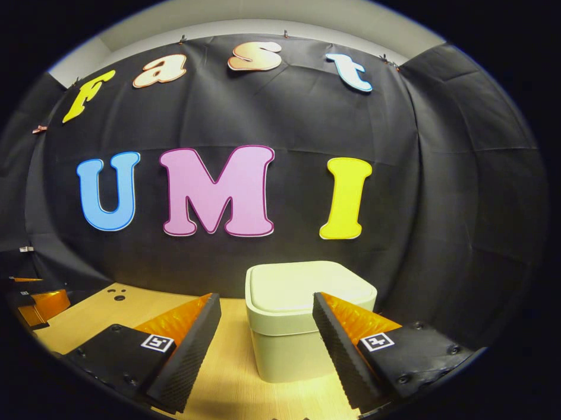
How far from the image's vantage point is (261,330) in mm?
225

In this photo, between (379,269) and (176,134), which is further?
(379,269)

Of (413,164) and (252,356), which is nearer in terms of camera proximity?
(252,356)

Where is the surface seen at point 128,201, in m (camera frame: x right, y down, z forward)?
(-0.498, -0.037, 0.484)

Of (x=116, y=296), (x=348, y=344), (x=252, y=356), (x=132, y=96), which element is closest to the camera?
(x=348, y=344)

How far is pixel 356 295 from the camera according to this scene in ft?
0.833

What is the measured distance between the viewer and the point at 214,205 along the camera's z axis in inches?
21.92

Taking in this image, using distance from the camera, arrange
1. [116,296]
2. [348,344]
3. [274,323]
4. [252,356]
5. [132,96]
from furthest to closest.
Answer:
[116,296] > [132,96] > [252,356] > [274,323] > [348,344]

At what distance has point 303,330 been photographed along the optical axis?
22.2 centimetres

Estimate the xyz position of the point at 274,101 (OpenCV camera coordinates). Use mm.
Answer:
(-11, -400, 525)

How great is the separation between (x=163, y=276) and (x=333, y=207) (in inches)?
27.56

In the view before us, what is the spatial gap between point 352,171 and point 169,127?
615 millimetres

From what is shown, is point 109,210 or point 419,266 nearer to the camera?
point 109,210

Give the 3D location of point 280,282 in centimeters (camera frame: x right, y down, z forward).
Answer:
(0.2, 14.7, 32.1)

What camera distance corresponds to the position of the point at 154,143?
48.0 cm

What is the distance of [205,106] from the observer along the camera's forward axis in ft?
1.617

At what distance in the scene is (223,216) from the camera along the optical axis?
1.873 ft

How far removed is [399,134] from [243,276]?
0.868m

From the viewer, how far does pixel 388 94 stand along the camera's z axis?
57.0cm

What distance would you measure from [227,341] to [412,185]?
2.948ft

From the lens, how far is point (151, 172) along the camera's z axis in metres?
0.497

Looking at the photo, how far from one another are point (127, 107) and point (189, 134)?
0.326 meters

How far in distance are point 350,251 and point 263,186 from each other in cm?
41.6
